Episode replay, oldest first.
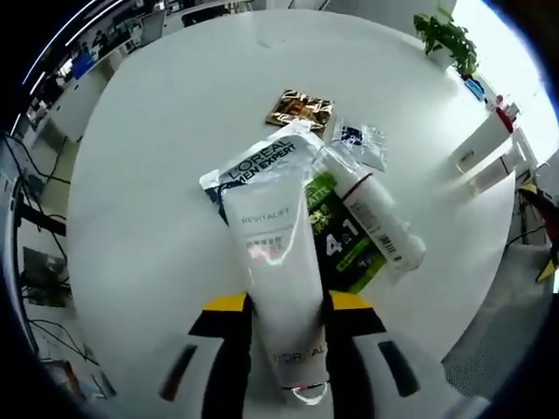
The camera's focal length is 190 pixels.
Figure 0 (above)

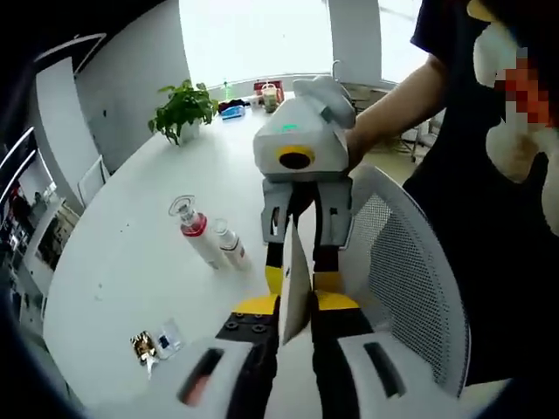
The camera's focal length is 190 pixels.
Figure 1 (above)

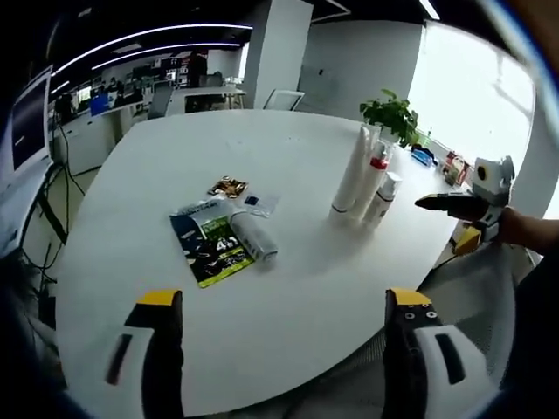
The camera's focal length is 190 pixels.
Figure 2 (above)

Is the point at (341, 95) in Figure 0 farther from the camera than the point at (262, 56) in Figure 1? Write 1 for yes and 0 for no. 0
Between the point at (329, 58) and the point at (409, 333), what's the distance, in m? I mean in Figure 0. 0.426
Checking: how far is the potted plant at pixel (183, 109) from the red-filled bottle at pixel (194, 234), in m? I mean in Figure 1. 0.772
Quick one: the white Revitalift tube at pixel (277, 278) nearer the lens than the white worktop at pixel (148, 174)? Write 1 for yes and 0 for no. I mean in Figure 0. 1
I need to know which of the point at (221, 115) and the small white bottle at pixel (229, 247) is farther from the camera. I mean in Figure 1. point at (221, 115)
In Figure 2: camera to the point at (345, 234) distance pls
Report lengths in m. 0.321
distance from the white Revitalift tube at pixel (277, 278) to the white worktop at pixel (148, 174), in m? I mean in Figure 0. 0.176
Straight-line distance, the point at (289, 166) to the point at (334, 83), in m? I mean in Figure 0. 0.171
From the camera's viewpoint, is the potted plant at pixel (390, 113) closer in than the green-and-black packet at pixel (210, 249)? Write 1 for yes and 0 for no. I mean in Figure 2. 0
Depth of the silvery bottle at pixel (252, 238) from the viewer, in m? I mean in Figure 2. 0.244
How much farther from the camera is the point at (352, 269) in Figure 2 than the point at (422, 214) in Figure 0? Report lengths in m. 0.108
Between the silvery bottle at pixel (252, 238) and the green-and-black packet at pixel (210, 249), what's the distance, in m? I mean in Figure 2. 0.068
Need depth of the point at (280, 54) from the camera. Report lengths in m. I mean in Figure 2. 2.114
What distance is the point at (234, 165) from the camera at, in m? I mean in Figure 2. 0.446
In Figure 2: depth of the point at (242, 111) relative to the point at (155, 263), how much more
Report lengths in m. 0.752
